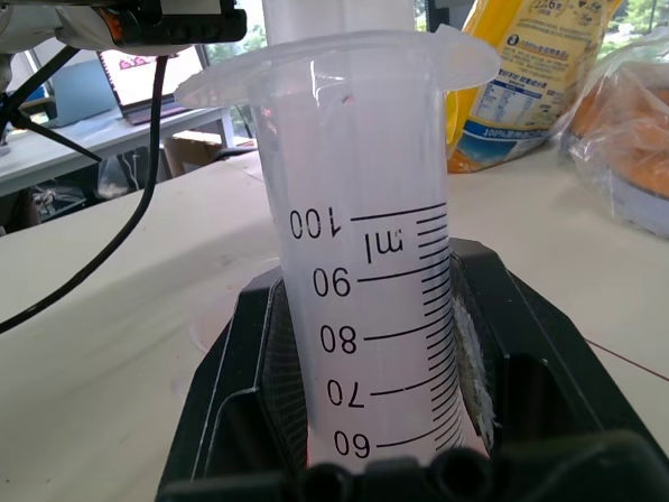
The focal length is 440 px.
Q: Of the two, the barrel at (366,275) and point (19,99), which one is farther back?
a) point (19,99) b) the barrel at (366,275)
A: a
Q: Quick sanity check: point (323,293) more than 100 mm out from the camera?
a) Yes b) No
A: b
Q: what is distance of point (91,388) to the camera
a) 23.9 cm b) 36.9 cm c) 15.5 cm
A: a
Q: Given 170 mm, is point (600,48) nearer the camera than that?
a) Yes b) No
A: b
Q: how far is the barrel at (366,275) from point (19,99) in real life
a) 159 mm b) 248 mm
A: b
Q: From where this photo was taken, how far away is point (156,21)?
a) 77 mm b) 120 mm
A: b
